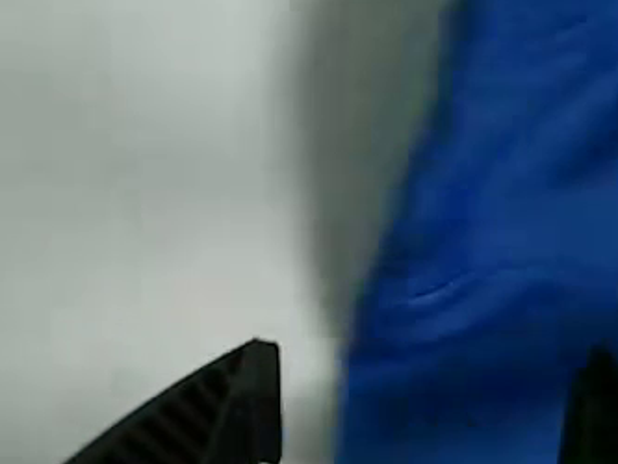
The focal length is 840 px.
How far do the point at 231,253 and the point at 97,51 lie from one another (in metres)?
0.050

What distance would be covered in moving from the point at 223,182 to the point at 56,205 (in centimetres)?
3.7

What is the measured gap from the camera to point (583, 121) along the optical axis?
6.83 inches

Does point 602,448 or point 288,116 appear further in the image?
point 288,116

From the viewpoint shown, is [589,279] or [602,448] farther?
[589,279]

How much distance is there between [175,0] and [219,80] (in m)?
0.018

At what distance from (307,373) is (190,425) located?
0.077m

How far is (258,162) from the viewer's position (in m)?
0.175

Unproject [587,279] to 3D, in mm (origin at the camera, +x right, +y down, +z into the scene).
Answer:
(61, 10, 183)

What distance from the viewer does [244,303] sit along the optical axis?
0.598 ft

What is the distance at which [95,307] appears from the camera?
0.186 m

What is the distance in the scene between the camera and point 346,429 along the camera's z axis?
19.0cm

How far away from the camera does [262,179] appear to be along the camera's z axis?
176 mm

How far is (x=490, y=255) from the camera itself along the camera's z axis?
0.181 meters

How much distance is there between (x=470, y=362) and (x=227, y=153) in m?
0.071

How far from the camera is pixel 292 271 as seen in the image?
0.180 meters

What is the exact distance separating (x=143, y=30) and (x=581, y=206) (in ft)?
0.324

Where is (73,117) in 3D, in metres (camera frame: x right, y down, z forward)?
(-0.049, -0.024, 0.177)

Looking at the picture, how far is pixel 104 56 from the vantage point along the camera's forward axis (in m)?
0.173

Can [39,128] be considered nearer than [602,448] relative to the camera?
No

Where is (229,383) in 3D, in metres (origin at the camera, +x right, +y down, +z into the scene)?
(-0.011, 0.022, 0.120)
